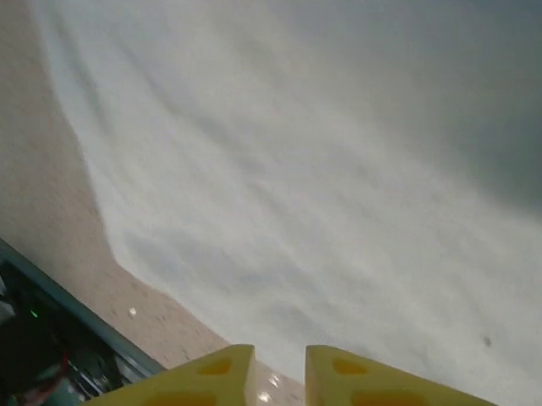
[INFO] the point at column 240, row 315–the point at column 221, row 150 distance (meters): 0.089
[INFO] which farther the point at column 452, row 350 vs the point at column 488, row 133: point at column 452, row 350
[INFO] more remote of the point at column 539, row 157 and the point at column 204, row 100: point at column 204, row 100
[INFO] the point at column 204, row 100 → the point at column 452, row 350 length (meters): 0.123
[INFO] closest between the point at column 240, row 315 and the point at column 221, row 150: point at column 221, row 150
